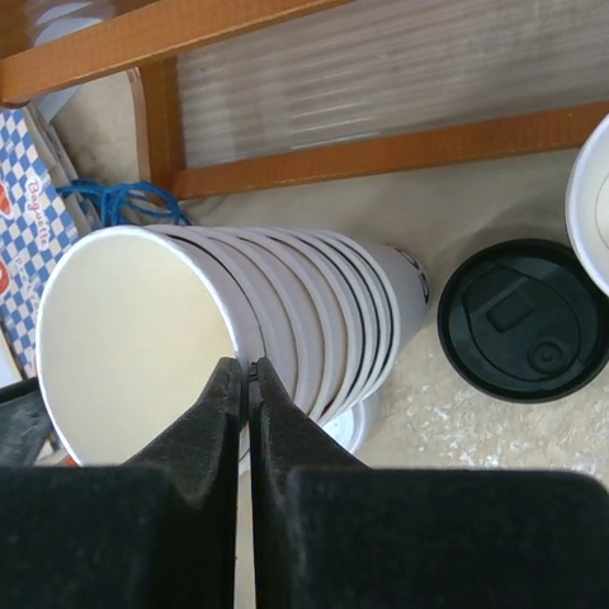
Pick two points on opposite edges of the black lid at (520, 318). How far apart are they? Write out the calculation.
Physical span ≈ 8.6 cm
Opposite edges: (472, 257), (577, 390)
Span in the image = √((577 - 472)² + (390 - 257)²) = 169 px
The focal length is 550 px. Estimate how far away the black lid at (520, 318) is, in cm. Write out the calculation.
Distance = focal length · physical span / span in the image = 550 · 8.6 / 169 = 28.0 cm
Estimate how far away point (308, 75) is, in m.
0.358
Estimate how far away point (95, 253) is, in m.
0.175
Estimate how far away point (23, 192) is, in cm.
44.1
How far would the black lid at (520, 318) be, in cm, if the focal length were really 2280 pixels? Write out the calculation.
Distance = focal length · physical span / span in the image = 2280 · 8.6 / 169 = 116.0 cm
